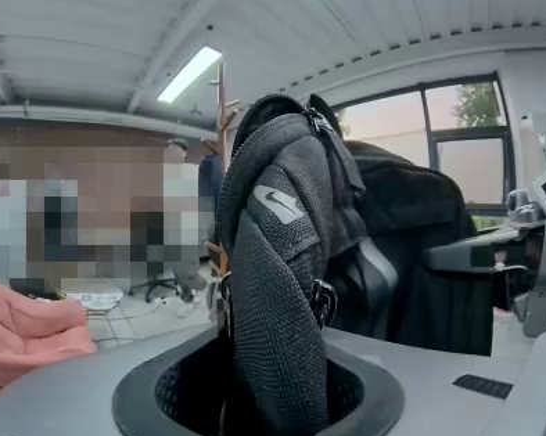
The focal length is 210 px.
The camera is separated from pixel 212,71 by 2.35 m.
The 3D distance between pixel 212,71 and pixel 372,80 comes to 2.03 m.
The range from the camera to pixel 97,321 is 1.51 m.
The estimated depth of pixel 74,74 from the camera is 1.61 m.
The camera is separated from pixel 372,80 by 2.26 m.
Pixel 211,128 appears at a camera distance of 4.00 m.
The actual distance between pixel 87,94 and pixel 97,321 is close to 3.09 m.
